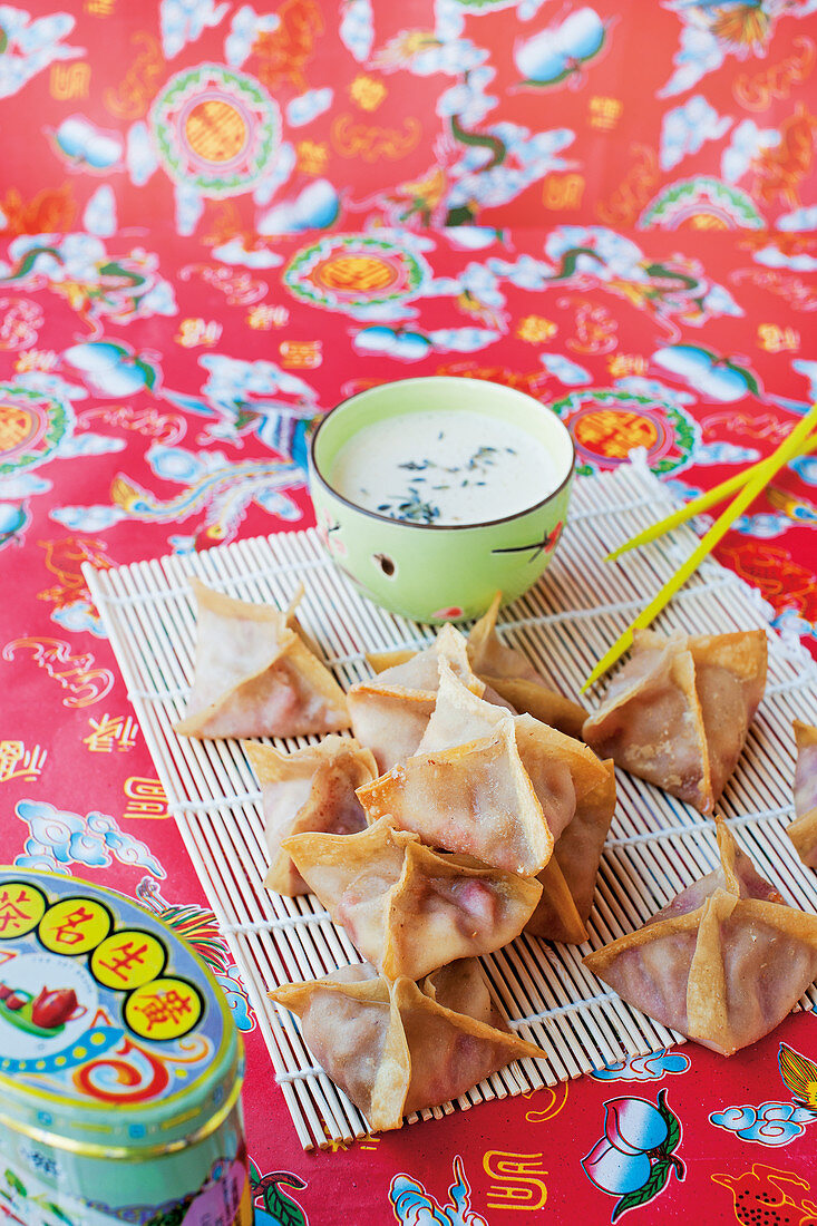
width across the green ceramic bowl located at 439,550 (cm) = 10.3
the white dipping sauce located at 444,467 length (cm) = 9.4
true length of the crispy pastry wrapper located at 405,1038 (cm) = 9.1
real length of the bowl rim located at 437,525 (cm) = 10.4
